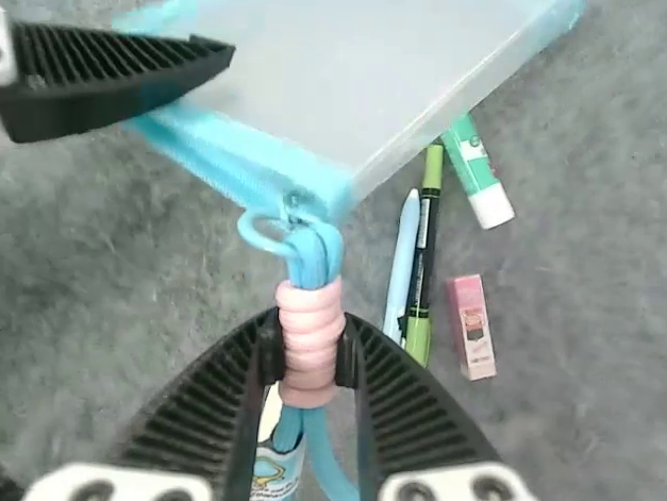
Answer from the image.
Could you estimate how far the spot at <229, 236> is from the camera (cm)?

About 26.7 centimetres.

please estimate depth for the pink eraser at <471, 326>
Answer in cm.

About 27.1 centimetres.

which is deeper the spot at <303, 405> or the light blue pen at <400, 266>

The light blue pen at <400, 266>.

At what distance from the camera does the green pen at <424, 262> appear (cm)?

About 27.4 centimetres.

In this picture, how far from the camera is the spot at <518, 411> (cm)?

About 28.8 centimetres.

